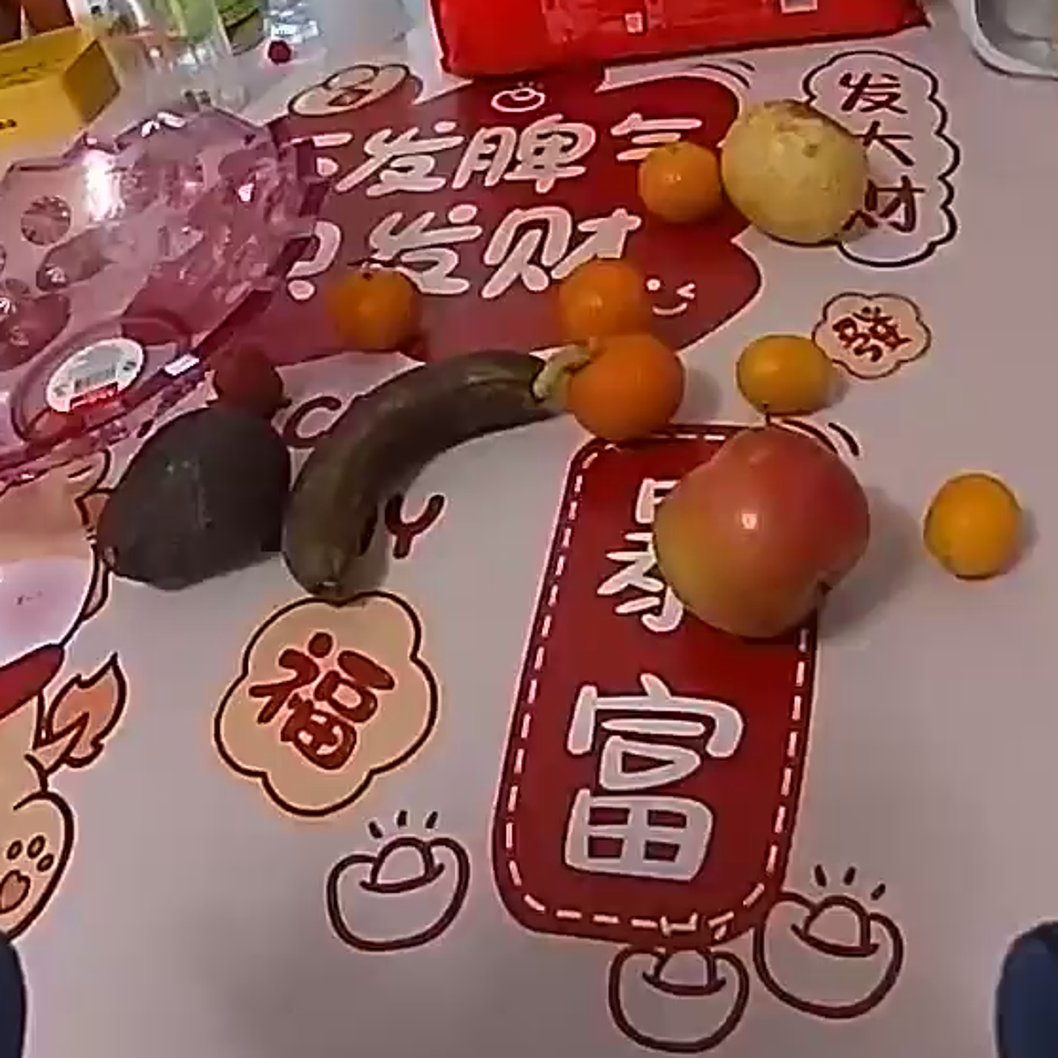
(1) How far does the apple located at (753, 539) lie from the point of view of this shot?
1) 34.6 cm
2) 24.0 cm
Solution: 1
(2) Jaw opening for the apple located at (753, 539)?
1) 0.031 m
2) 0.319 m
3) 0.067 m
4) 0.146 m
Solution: 3
